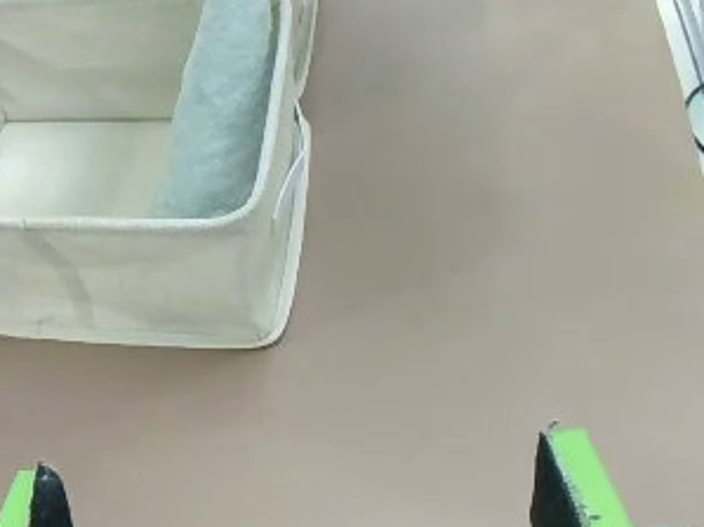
Compute the depth of pixel 460,497 in camera coordinates. 20.2 in
Compute the depth of pixel 97,379 in camera coordinates. 22.0 in
Compute the depth of pixel 514,483 in camera coordinates. 20.3 in
Compute the depth of the desk at 450,363 in camera coordinates. 22.2 in
Compute the depth of pixel 283,130 in camera coordinates. 21.1 in
Compute the depth of pixel 427,41 in camera coordinates. 29.3 in
